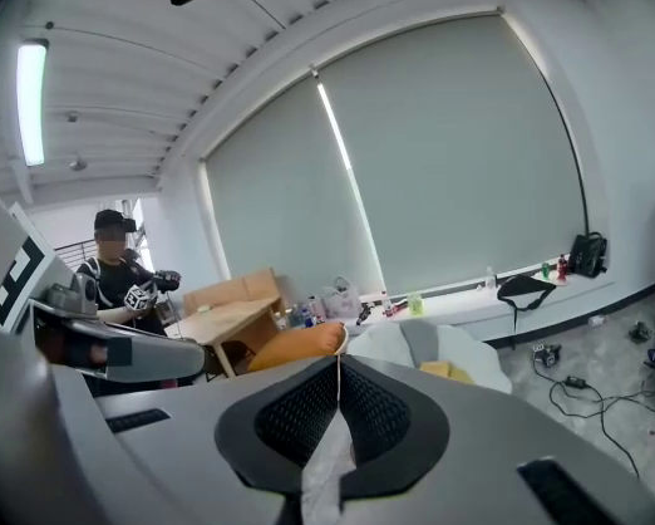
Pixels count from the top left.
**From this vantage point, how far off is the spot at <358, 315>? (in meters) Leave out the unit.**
1.526

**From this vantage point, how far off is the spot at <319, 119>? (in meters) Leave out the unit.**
1.382

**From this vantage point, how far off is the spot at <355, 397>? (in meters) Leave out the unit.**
0.086

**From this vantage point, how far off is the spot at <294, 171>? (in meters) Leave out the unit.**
1.582

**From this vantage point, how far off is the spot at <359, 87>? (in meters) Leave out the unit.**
1.160

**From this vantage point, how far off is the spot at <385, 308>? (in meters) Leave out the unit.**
1.306

